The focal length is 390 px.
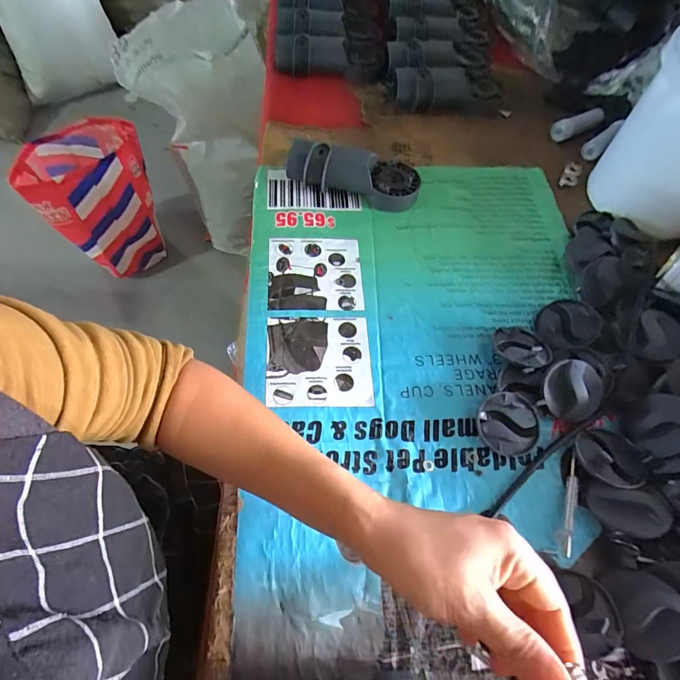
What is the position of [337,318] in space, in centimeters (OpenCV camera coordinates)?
(-0.4, -2.3, 42.2)

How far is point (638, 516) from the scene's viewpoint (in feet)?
1.088

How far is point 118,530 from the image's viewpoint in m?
0.213

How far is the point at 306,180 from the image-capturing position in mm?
499

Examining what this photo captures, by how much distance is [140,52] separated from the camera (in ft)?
3.137

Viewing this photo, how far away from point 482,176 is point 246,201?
82.8 centimetres

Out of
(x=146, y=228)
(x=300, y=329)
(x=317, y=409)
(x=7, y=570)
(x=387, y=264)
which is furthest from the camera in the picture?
(x=146, y=228)

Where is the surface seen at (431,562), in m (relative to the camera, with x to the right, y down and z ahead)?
(0.049, 0.120, 0.210)

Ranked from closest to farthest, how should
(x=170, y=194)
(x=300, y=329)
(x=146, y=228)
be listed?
(x=300, y=329)
(x=146, y=228)
(x=170, y=194)

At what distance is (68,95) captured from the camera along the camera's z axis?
1.443m

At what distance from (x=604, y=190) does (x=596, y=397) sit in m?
0.281

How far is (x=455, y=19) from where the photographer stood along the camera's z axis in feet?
2.310

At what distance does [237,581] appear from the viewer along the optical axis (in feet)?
0.977

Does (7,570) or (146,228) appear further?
(146,228)

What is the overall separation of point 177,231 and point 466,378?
1.321 meters

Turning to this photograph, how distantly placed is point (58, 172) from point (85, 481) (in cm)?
118.2

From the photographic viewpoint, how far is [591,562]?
330 mm

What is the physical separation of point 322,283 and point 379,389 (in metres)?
0.138

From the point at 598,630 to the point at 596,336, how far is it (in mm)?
255

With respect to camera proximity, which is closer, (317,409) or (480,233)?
(317,409)

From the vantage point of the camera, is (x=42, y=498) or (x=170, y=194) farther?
(x=170, y=194)

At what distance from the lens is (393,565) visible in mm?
214

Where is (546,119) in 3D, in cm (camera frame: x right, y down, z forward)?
(29.7, -31.8, 60.2)
